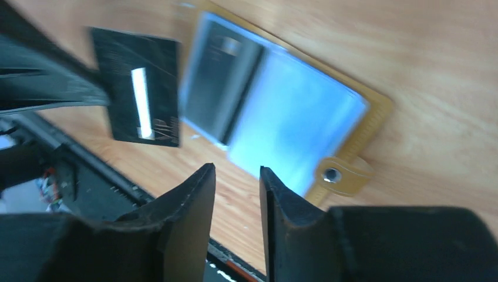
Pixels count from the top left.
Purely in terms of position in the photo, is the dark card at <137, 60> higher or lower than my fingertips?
higher
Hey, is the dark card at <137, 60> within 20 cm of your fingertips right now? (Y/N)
Y
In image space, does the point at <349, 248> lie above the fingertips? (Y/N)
N
